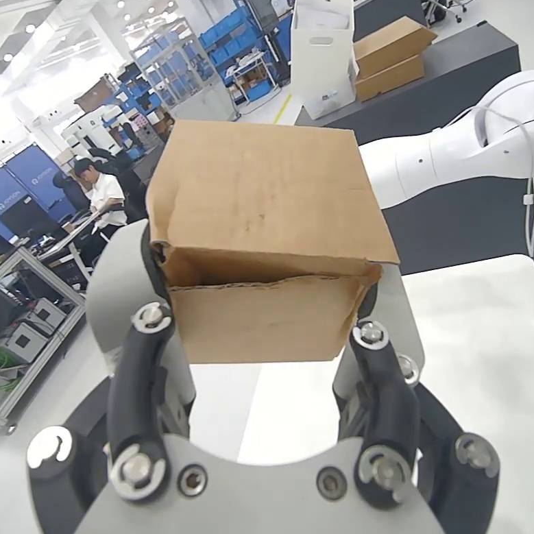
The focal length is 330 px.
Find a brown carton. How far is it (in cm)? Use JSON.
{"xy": [402, 38], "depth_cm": 96.8}
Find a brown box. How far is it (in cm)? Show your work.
Pixel: (271, 240)
Opposite edges: (151, 242), (391, 238)
Size in pixels = √((391 - 151)² + (242 - 238)²) = 240 px
True size ≈ 7.6 cm
Depth = focal length · true size / size in pixels = 330 · 7.6 / 240 = 10.4 cm
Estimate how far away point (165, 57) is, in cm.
575.8
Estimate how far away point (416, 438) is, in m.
0.069
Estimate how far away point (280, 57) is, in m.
6.623
